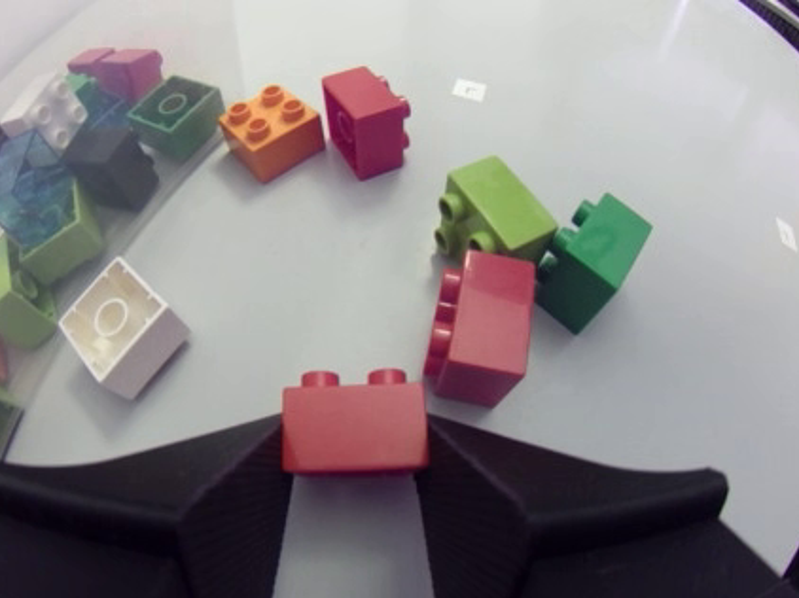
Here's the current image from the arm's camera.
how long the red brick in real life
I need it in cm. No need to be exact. approximately 3 cm
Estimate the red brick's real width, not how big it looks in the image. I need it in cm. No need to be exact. approximately 2 cm
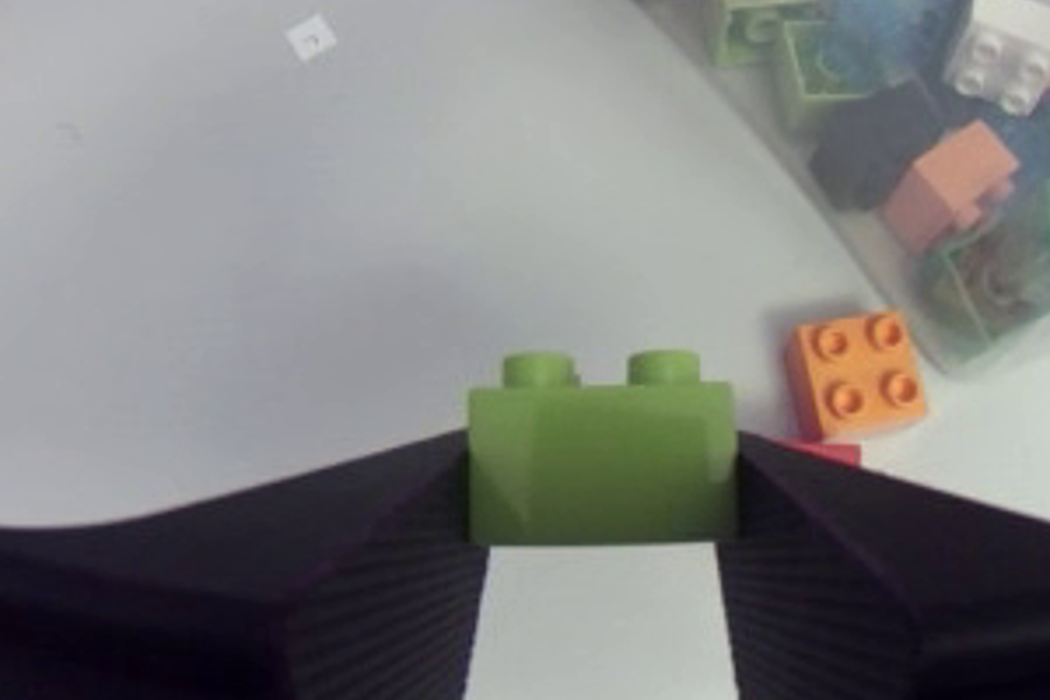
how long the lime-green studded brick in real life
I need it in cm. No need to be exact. approximately 3 cm
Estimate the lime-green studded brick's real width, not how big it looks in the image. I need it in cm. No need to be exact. approximately 2 cm
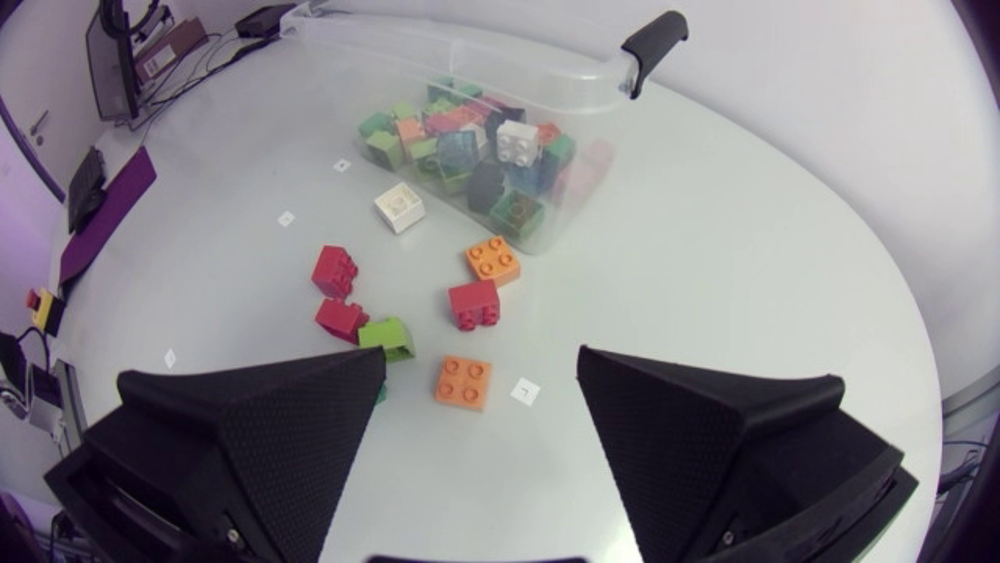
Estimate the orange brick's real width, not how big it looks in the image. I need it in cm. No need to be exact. approximately 3 cm
